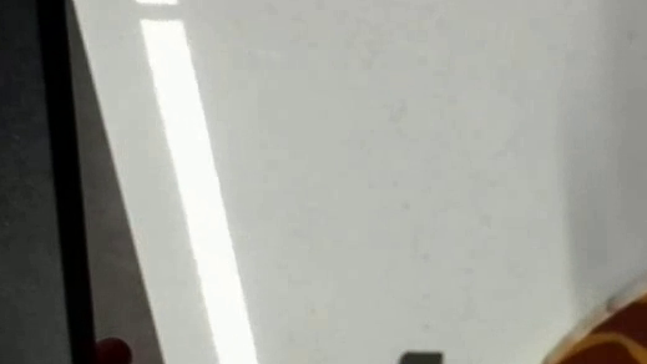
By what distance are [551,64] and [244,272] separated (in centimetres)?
8.1

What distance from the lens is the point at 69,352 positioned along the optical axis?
0.349 metres

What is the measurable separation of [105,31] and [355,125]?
55mm

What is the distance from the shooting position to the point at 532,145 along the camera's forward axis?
0.589ft

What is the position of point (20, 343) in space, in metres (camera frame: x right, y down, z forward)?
(-0.107, 0.059, 0.354)

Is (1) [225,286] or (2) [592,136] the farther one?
(1) [225,286]

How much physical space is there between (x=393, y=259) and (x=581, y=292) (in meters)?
0.041

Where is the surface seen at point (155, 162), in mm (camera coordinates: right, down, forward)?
(-35, -4, 207)

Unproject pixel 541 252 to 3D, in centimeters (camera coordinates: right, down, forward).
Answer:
(4.4, 1.4, 18.4)

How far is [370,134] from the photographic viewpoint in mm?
190

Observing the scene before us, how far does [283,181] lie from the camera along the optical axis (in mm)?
199

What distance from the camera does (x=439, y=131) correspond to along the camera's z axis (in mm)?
185

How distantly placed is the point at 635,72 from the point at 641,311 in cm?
4.6

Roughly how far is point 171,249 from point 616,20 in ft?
0.353

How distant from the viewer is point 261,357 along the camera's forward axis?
0.211 meters

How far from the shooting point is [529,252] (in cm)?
18.5

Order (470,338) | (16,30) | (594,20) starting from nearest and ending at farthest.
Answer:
(594,20), (470,338), (16,30)

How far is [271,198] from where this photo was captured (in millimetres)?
201

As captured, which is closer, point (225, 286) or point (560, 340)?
point (560, 340)

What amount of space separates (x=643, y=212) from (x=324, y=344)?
0.076 meters

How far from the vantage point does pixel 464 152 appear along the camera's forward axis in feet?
0.605

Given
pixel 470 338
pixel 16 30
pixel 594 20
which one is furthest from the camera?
pixel 16 30

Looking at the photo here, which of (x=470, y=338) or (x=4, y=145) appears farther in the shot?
(x=4, y=145)
